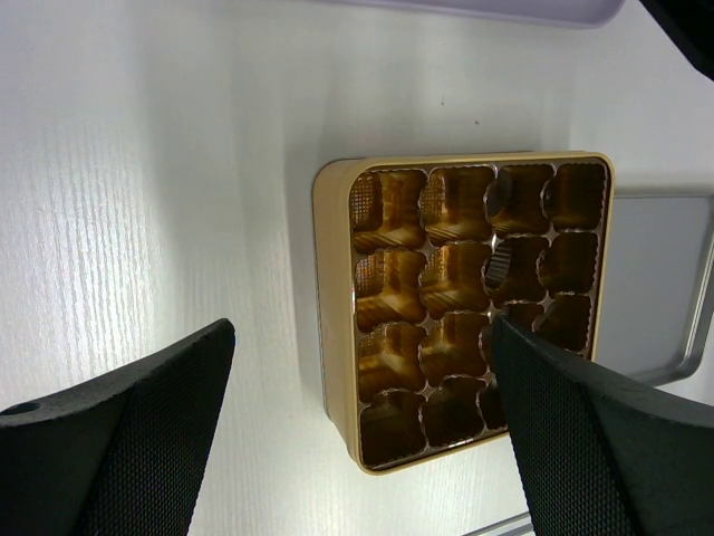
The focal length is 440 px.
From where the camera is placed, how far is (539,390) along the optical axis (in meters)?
0.107

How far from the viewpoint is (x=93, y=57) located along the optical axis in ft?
0.674

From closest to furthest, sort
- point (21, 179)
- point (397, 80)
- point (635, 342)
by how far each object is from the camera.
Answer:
point (21, 179)
point (397, 80)
point (635, 342)

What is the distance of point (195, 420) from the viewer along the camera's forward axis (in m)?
0.117

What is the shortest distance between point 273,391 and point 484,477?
0.695ft

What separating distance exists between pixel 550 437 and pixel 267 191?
0.198 metres

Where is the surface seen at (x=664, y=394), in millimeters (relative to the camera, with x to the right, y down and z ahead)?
(56, 23, 81)

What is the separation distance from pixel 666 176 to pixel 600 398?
38.0 centimetres

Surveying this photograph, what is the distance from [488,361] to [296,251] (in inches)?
5.23

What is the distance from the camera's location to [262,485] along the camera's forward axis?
29.4cm

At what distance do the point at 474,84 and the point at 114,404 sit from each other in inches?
10.93

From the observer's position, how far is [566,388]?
0.302 ft

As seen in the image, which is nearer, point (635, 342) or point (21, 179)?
point (21, 179)

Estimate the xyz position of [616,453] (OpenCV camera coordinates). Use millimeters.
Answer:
(43, 32, 74)

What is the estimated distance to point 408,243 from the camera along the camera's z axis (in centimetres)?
24.0

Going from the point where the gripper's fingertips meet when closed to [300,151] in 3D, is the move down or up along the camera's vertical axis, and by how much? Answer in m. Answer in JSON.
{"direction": "up", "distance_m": 0.087}

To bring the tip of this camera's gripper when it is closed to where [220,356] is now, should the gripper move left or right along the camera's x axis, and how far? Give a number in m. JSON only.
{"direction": "left", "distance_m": 0.043}

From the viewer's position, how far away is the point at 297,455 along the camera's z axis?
0.980 feet

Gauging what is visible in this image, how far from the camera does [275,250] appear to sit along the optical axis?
10.25 inches

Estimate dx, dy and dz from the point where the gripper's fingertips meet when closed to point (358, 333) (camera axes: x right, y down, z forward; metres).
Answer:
(-0.001, 0.014, 0.076)

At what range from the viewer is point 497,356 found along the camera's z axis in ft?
0.466

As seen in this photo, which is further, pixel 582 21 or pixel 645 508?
pixel 582 21

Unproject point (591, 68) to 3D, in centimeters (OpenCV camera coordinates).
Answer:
(16.7, -14.7, 31.7)

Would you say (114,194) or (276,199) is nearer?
(114,194)

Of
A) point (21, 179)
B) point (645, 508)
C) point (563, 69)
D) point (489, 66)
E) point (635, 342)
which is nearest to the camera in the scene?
point (645, 508)

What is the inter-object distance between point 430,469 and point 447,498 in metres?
0.040

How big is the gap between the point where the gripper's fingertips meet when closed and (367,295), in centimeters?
11.1
